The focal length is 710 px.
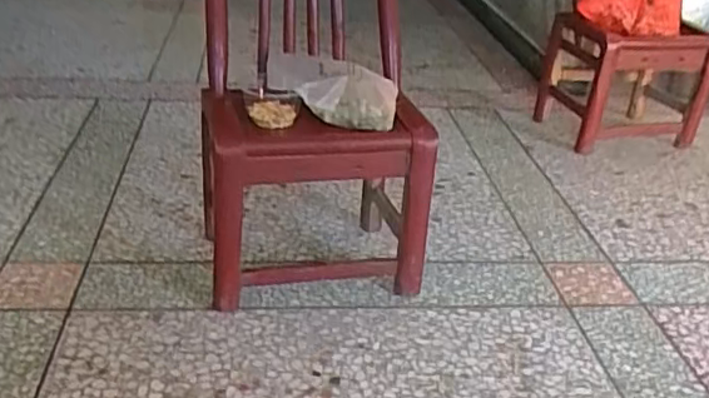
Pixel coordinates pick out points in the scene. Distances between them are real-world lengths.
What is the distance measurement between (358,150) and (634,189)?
88.0cm

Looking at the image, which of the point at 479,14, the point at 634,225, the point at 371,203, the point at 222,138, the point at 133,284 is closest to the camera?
the point at 222,138

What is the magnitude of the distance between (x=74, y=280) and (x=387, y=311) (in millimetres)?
562

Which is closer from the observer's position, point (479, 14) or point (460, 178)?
point (460, 178)

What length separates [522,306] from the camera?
1.31 metres

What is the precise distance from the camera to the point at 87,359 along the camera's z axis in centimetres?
111.7

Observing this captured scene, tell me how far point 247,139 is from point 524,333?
1.904 ft

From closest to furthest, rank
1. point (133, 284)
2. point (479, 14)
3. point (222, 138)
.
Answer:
point (222, 138)
point (133, 284)
point (479, 14)

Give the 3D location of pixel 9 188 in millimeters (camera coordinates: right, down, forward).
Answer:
(-742, -23, 1535)

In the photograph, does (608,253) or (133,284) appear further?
(608,253)

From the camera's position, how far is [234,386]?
1092 millimetres

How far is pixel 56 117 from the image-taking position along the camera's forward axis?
6.077 feet

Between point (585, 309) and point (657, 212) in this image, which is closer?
point (585, 309)

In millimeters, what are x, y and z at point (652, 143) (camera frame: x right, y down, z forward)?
(819, -154, 1967)

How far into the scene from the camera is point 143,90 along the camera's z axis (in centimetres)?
205.6

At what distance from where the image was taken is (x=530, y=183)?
1.72m

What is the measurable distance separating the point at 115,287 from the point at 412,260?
0.53 metres

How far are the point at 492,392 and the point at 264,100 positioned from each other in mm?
601

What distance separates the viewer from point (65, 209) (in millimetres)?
1481

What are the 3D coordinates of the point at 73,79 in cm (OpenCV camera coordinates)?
(-84.6, -36.0, 214.9)

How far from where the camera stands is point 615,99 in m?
2.19

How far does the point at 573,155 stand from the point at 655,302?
24.18 inches

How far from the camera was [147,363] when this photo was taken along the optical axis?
3.642 feet
